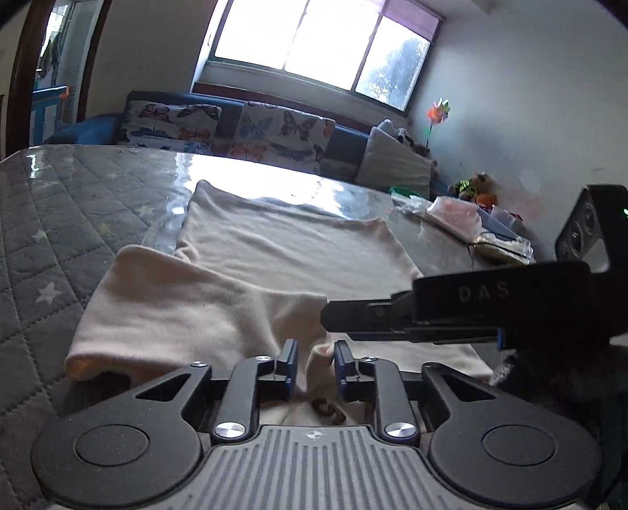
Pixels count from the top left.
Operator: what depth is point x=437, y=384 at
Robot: Roughly 77 mm
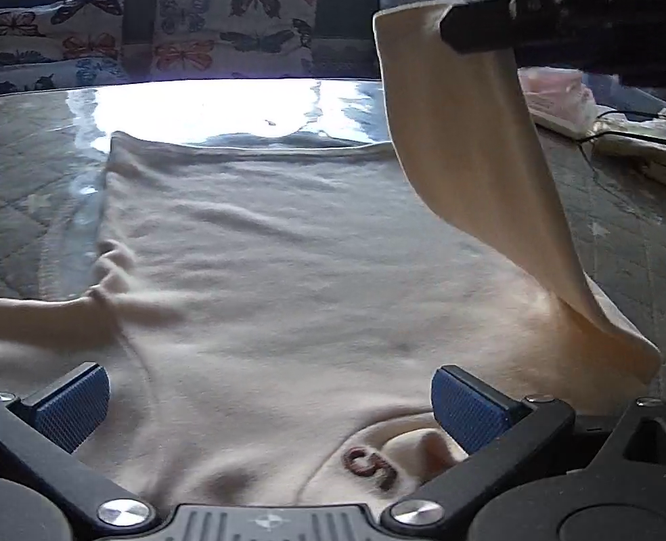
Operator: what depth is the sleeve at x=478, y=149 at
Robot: Roughly 195 mm
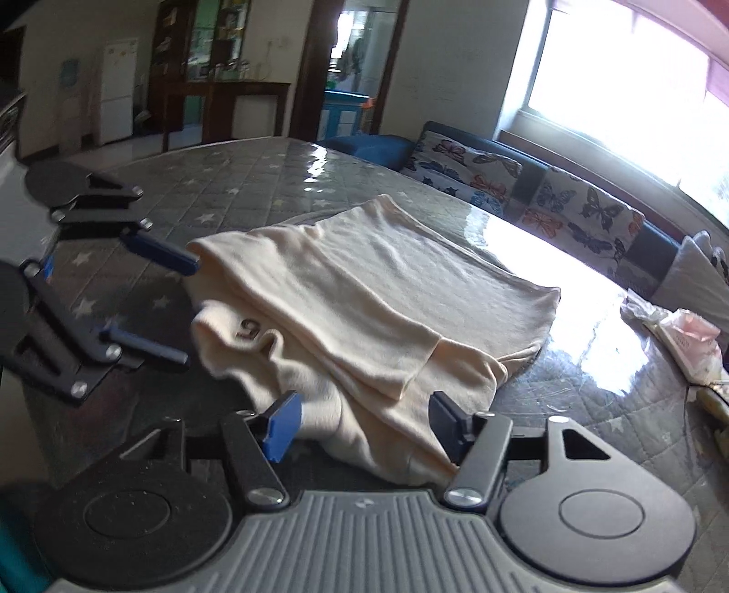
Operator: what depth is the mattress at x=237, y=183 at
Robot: Roughly 472 mm
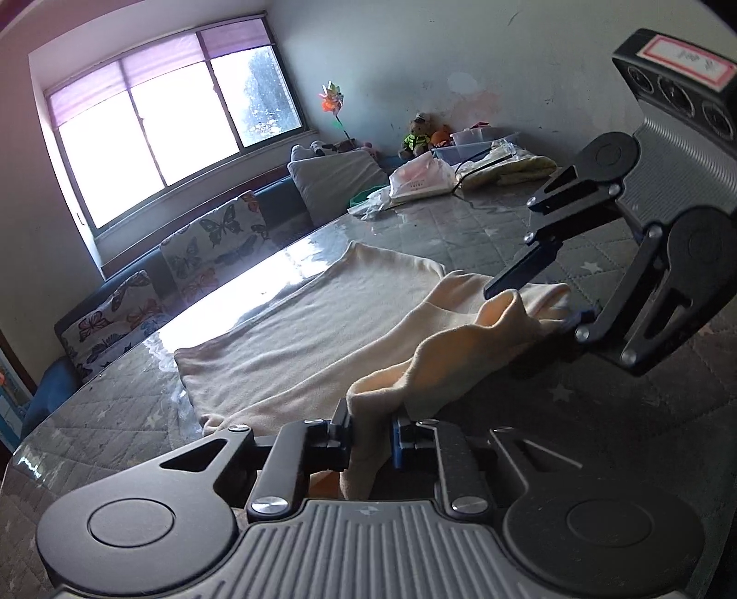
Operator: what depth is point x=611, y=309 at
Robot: Roughly 131 mm
